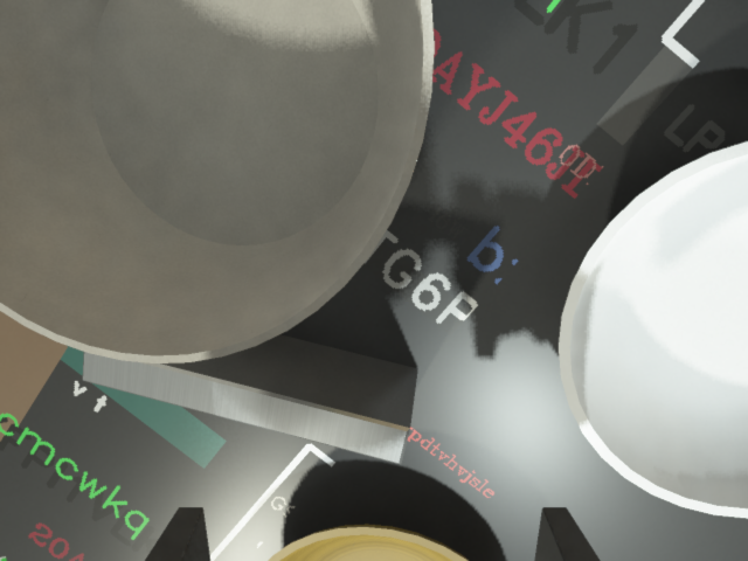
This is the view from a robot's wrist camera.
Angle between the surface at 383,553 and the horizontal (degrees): 5°
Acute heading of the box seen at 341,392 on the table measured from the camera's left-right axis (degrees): 12°
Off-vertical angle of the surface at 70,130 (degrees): 25°
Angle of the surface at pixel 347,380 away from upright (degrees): 0°
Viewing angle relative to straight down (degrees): 16°
